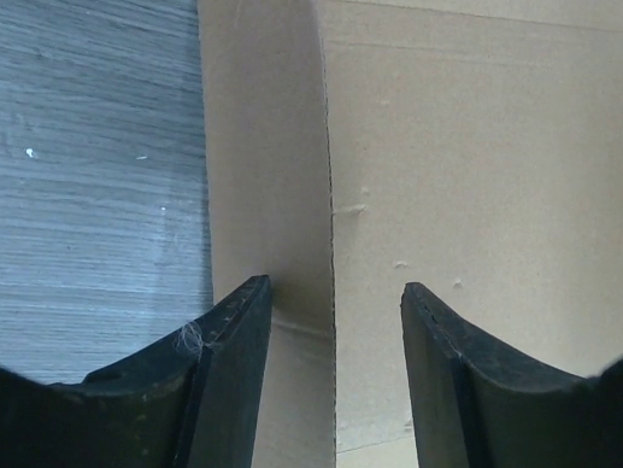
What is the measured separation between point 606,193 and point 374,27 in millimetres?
164

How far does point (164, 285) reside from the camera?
0.207m

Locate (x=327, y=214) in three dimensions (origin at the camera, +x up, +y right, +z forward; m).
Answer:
(0.006, 0.005, 0.148)

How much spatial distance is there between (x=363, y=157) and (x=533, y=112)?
3.51 inches

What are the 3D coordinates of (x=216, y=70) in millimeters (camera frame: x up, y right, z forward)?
(56, -33, 163)

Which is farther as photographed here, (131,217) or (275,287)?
(131,217)

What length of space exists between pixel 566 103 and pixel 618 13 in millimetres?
46

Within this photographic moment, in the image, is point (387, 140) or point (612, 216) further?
point (612, 216)

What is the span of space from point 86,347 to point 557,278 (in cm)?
23.4

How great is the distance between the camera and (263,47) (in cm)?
14.8

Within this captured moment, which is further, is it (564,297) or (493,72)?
(564,297)

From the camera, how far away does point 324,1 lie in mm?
172

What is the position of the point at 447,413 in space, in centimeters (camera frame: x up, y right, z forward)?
(-3.3, 2.5, 8.6)

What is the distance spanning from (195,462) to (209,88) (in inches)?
5.05

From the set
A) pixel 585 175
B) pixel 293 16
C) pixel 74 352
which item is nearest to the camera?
pixel 293 16

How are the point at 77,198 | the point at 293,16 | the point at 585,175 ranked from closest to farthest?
the point at 293,16 → the point at 77,198 → the point at 585,175

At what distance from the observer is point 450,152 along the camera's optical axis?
0.203 meters

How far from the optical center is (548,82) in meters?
0.212

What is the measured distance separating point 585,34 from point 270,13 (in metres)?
0.155

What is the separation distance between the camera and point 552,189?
229mm

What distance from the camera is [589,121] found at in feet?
0.744

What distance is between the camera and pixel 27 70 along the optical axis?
0.159 metres

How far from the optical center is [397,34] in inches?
7.22
